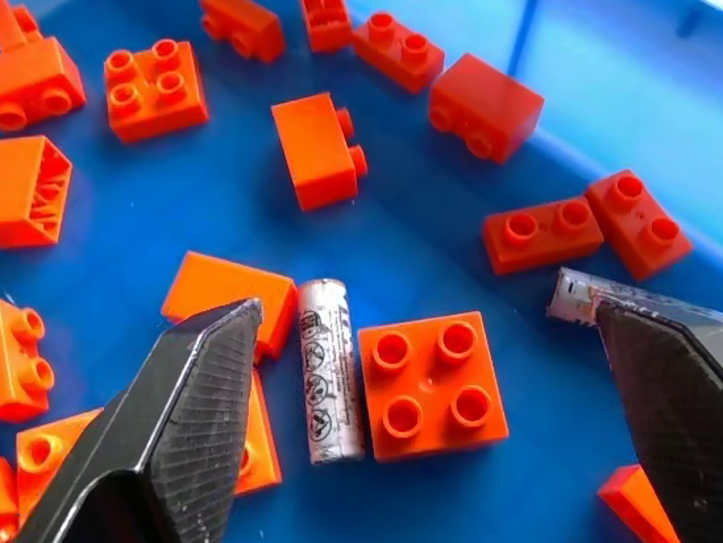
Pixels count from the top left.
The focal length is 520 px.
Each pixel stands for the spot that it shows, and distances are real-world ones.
- dist the spot at pixel (551, 56) to the spot at pixel (3, 46): 18.2 cm
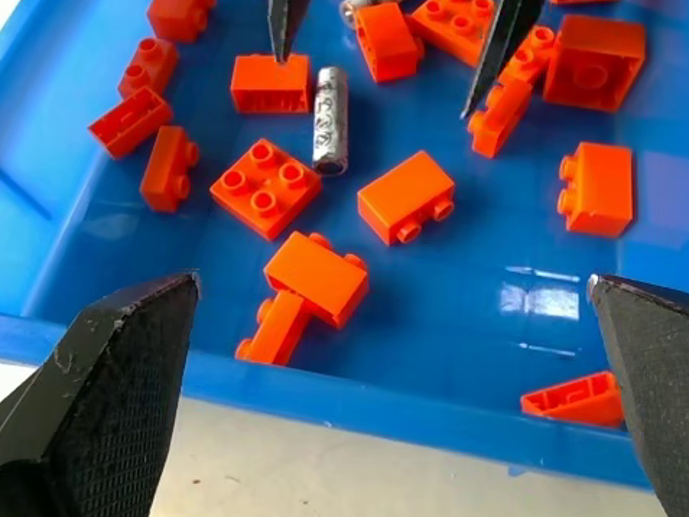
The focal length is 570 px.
- dist the spot at pixel (348, 393) to the spot at pixel (436, 165): 10.0 cm
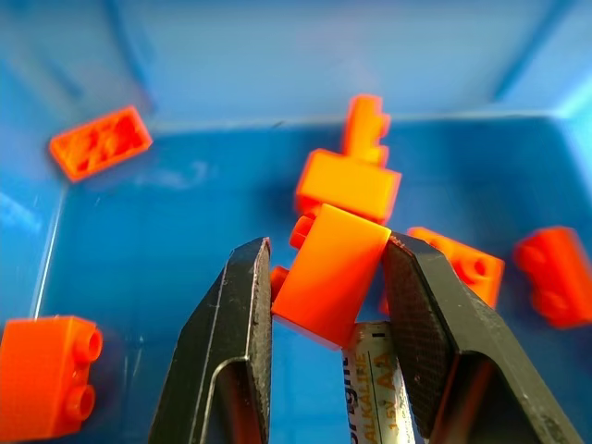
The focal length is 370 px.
- dist the spot at pixel (62, 117) to the spot at pixel (365, 409): 14.2 cm
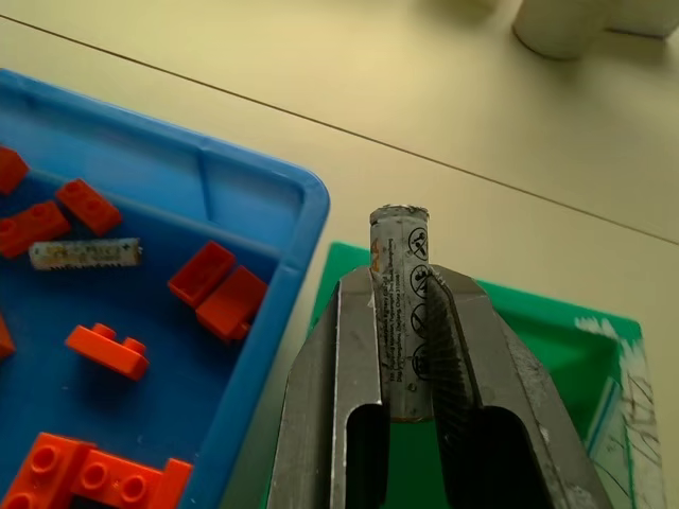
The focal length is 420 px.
- dist the spot at pixel (526, 48) to the spot at pixel (349, 351): 37.9 cm
